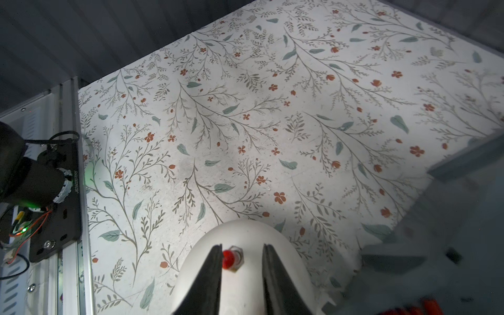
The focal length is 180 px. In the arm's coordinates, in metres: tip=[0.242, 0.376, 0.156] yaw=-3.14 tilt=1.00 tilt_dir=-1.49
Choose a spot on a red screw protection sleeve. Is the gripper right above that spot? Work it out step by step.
Red screw protection sleeve: pixel (229, 258)
Spot straight below the gripper: (251, 257)
Error right in the image ~ -0.012 m
Error up in the image ~ -0.001 m
Image right, in the arm's axes = (cos(yaw), sin(yaw)) = (cos(-3.14), sin(-3.14)) = (-1.000, -0.002)
Image up, in the arm's axes = (-sin(yaw), cos(yaw)) = (0.002, -1.000)
Move = error right * image right + error up * image up = -0.012 * (-1.000, -0.002) + (-0.001) * (0.002, -1.000) = (0.012, 0.001) m
Goal = tip + move = (0.242, 0.376) + (0.012, 0.001) = (0.254, 0.377) m
Length of the move = sqrt(0.012**2 + 0.001**2) = 0.012 m
Lined up (within 0.02 m)? 0.012 < 0.02, so yes
